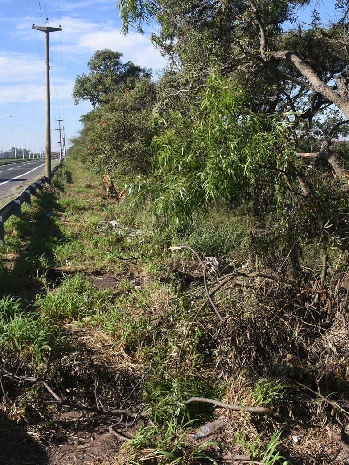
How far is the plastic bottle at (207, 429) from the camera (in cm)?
376.0
